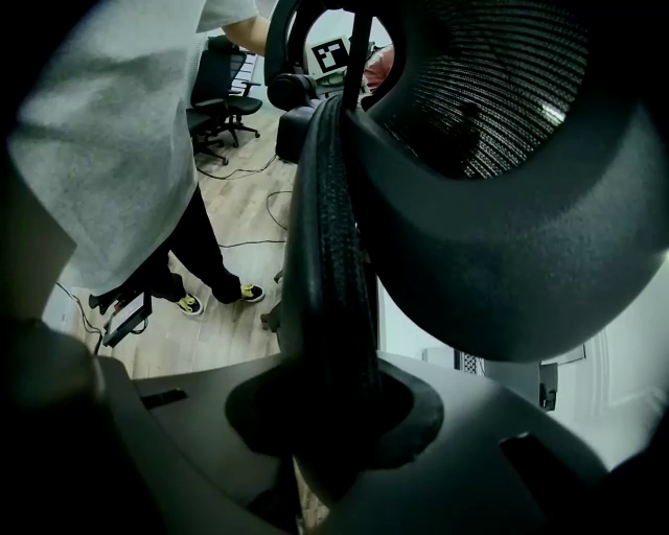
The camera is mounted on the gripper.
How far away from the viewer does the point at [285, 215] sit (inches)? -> 50.6
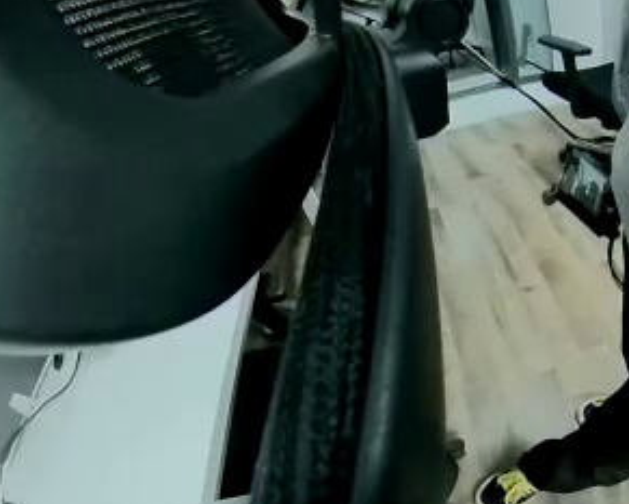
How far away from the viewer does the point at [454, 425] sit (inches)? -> 34.3
